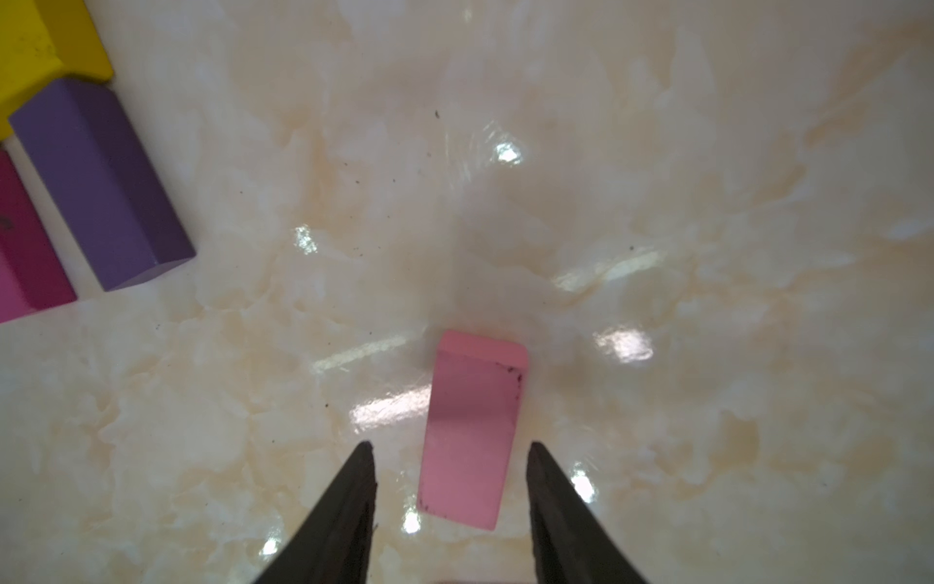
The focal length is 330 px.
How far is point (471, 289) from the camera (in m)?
0.115
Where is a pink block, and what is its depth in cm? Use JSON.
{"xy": [473, 430], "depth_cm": 10.5}
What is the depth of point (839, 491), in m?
0.109
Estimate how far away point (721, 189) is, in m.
0.097
